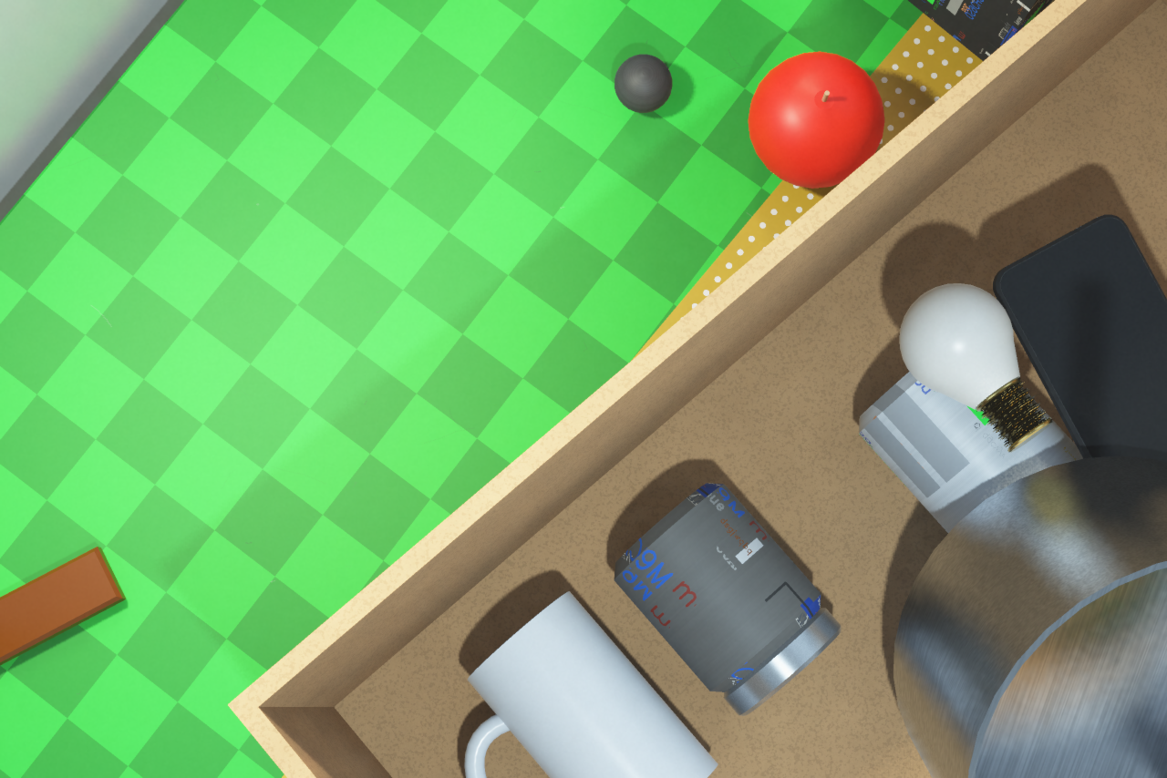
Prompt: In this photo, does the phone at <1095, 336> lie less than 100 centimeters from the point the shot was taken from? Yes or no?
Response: yes

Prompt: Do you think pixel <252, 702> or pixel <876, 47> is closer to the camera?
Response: pixel <252, 702>

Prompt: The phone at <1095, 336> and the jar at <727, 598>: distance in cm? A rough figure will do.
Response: 22

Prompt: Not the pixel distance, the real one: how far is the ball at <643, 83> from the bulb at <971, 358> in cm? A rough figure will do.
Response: 24

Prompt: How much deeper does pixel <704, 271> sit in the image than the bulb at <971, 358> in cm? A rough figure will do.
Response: 14

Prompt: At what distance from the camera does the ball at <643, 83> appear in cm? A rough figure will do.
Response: 94

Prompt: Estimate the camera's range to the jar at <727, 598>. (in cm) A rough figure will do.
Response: 85

